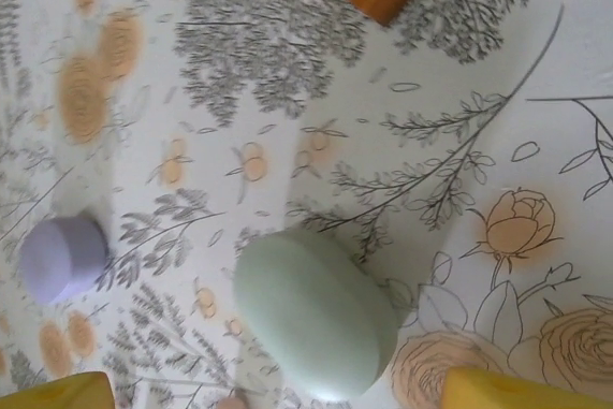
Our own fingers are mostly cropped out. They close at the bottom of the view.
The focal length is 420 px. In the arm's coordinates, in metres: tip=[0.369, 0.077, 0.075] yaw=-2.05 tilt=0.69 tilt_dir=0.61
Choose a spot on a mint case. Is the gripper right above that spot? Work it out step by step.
Mint case: pixel (315, 312)
Where the gripper would land: (351, 337)
Error right in the image ≈ -0.012 m
Error up in the image ≈ 0.006 m
Image right, in the arm's axes = (cos(yaw), sin(yaw)) = (cos(-2.05), sin(-2.05)) = (-0.461, -0.887)
Image up, in the arm's axes = (-sin(yaw), cos(yaw)) = (0.887, -0.461)
Move = error right × image right + error up × image up = -0.012 × (-0.461, -0.887) + 0.006 × (0.887, -0.461) = (0.011, 0.008) m
Goal = tip + move = (0.369, 0.077) + (0.011, 0.008) = (0.380, 0.085) m
Length of the move = √(0.011² + 0.008²) = 0.014 m
Lined up (within 0.02 m)? 0.014 < 0.02, so yes
